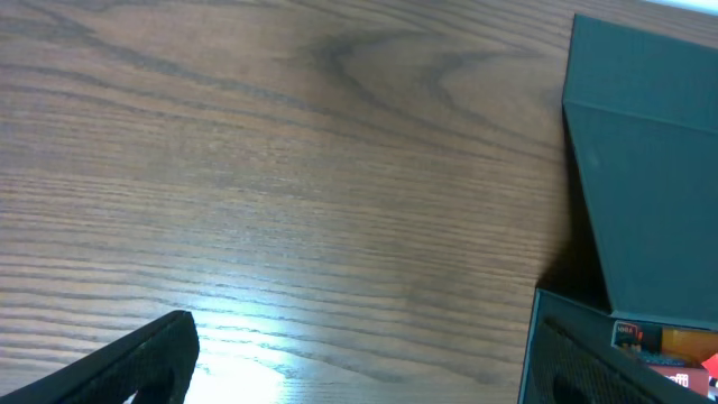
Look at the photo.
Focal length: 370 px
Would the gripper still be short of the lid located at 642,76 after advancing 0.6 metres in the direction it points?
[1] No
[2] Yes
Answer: 1
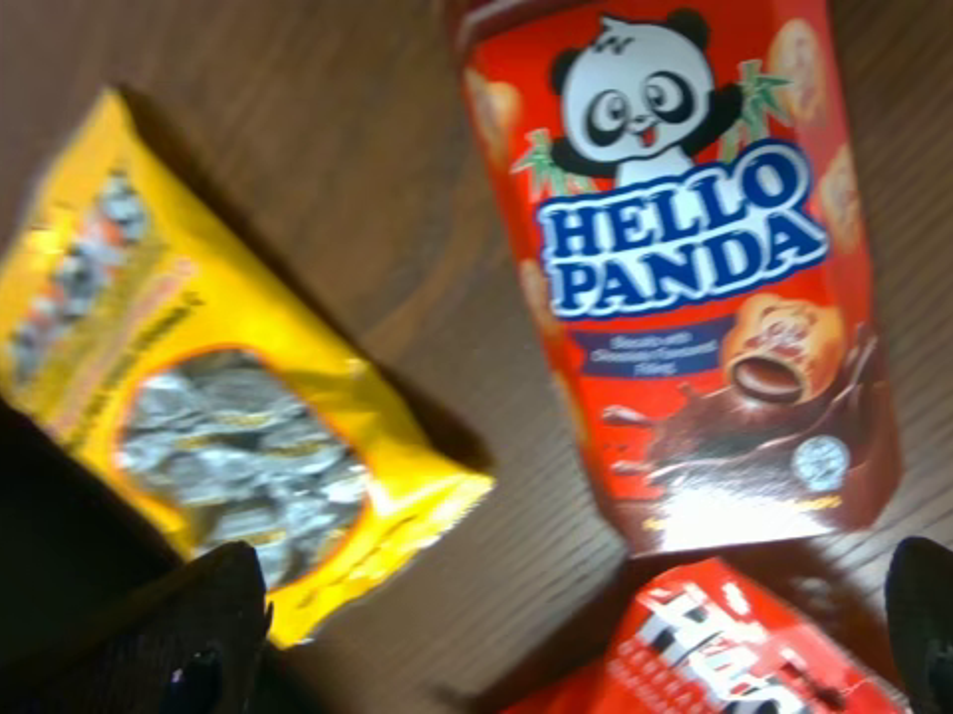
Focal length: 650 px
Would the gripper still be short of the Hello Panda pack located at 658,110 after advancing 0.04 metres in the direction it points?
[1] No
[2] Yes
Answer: 2
